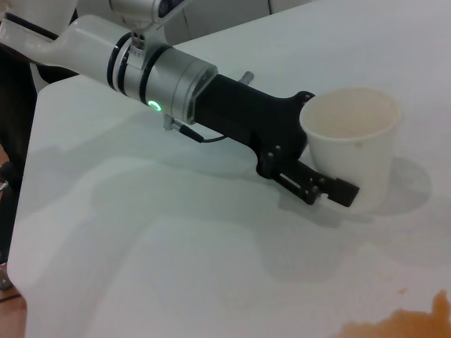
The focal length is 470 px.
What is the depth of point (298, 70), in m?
0.611
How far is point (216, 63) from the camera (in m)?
0.676
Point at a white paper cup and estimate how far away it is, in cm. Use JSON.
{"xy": [349, 124], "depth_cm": 37.5}
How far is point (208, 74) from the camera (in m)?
0.402
